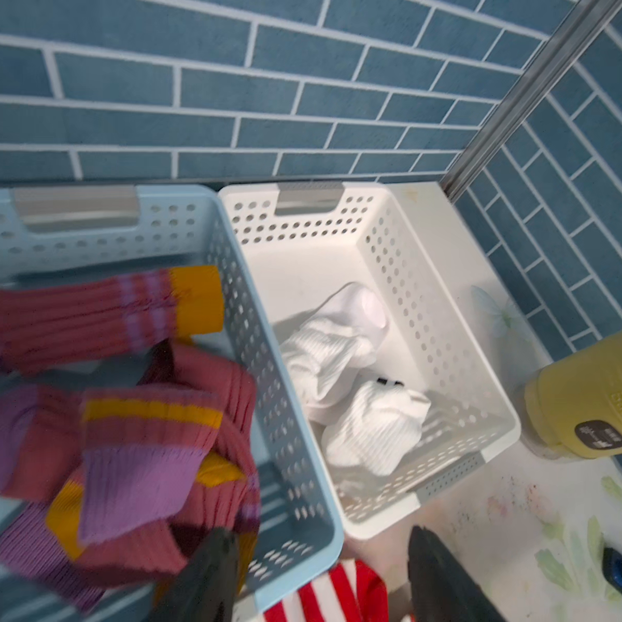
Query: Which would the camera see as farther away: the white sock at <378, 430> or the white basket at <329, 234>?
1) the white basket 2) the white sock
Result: 1
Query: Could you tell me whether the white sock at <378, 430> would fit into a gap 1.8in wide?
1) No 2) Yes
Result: 1
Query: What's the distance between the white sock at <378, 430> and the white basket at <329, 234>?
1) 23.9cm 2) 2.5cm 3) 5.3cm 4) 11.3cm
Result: 1
